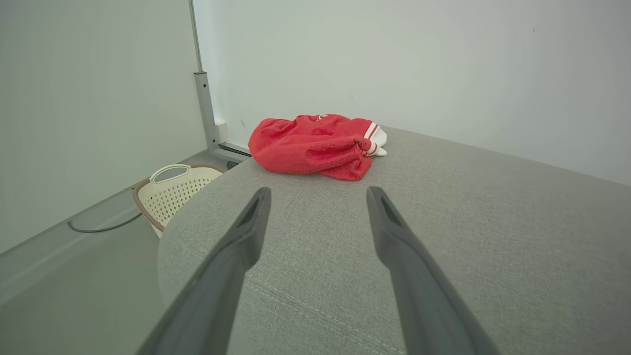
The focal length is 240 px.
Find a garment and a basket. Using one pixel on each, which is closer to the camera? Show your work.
Garment: pixel (325, 144), depth ≈ 31.2 cm
Basket: pixel (160, 196), depth ≈ 72.9 cm
Depths: 31.2 < 72.9
Answer: garment
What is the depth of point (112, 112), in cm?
66.7
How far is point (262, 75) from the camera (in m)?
0.86
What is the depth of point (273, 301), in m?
0.22
